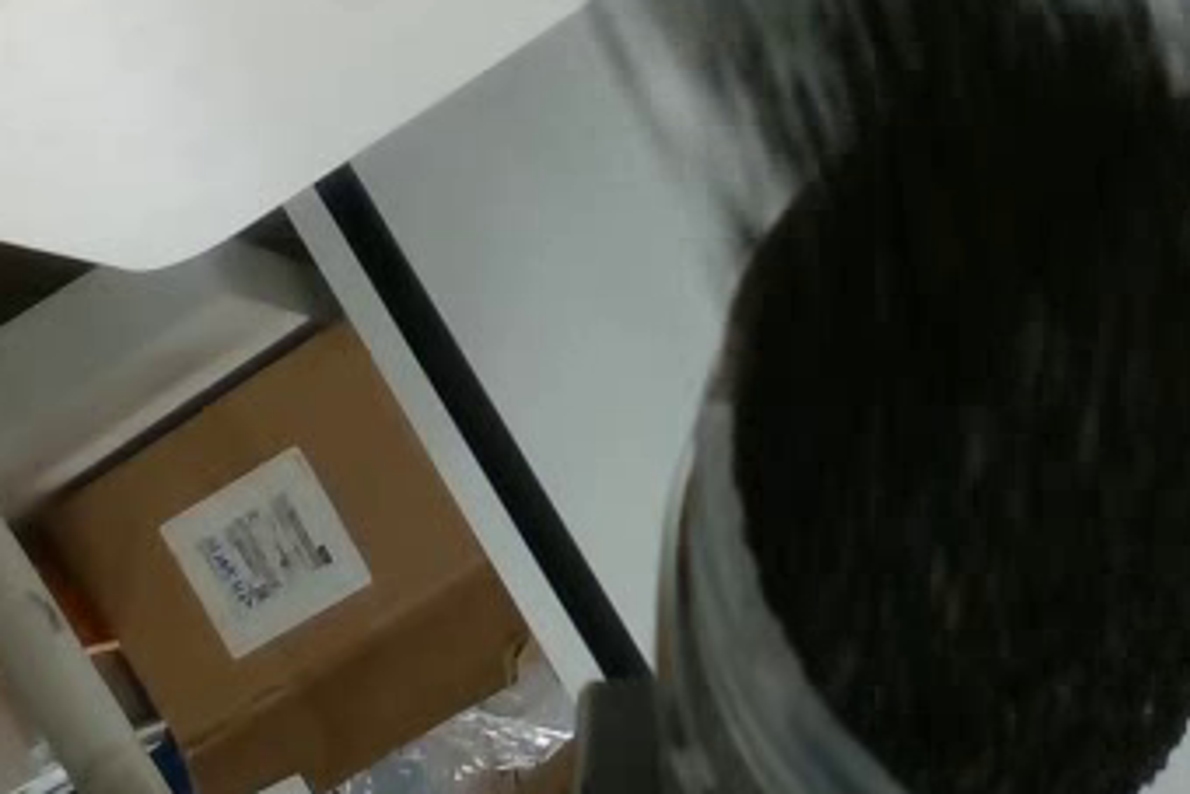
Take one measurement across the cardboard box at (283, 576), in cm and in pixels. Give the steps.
Physical span ≈ 22.6 cm
Opposite edges: (192, 419), (384, 749)
Span in the image = √((384 - 192)² + (749 - 419)²) = 382 px
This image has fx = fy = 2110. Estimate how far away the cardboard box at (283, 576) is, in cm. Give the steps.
Depth = focal length × physical span / span in the image = 2110 × 22.6 / 382 = 124.8 cm
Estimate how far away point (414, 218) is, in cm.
89.1
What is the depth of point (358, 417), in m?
1.235
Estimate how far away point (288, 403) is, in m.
1.241
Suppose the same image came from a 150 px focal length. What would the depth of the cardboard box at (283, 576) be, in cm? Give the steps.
Depth = focal length × physical span / span in the image = 150 × 22.6 / 382 = 8.9 cm
